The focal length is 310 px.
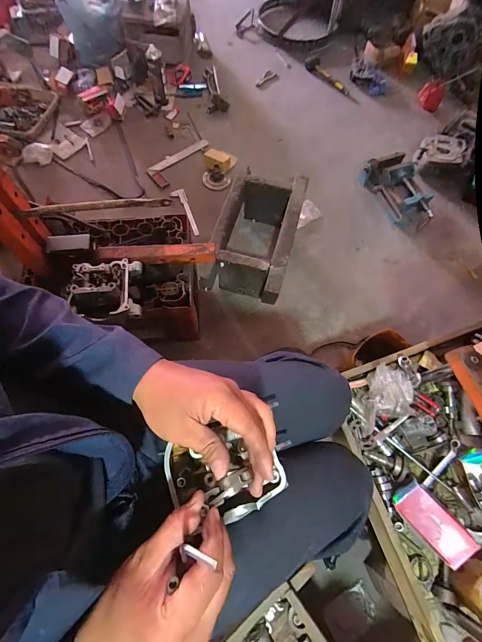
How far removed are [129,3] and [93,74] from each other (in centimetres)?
34.6

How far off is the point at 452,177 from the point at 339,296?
78.8 cm

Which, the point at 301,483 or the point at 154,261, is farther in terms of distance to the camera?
the point at 154,261

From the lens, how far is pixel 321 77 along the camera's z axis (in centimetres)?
166.9

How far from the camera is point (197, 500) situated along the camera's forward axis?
0.849 ft

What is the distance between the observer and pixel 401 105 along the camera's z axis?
1.356 meters

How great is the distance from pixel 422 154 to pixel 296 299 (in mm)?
921

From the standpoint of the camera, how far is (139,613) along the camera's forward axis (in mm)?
216

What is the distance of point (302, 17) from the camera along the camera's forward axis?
1685mm

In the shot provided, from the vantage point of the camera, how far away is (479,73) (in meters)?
1.508

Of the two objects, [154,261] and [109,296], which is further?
[154,261]

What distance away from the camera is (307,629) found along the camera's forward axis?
23.67 inches

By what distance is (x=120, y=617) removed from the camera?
0.730 feet

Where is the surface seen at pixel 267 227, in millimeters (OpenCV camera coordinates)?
(107, -381, 1255)

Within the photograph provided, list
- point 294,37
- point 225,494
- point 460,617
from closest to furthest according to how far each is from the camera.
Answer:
1. point 225,494
2. point 460,617
3. point 294,37

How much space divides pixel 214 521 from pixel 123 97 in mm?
1766

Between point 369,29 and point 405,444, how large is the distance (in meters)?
2.238

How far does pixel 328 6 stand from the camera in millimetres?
1652

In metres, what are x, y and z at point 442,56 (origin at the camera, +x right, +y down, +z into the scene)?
(1.045, -1.370, 1.592)

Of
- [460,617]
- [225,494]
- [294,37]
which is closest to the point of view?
[225,494]

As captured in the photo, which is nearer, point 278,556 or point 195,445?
point 195,445

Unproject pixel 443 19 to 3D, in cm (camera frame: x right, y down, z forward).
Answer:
(100.1, -149.3, 152.1)

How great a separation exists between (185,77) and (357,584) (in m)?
2.160
